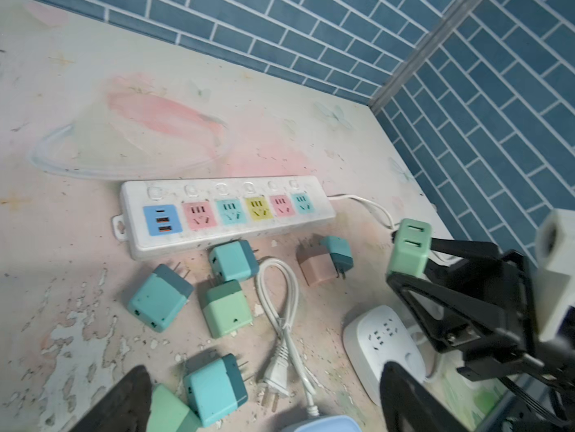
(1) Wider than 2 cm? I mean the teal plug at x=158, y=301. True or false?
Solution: true
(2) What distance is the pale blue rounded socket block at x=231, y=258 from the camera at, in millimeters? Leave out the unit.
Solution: 315
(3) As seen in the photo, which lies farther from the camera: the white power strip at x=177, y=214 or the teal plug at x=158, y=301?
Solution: white power strip
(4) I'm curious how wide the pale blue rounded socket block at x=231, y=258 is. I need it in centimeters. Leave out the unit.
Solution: 5.2
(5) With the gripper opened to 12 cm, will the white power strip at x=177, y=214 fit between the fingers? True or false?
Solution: true
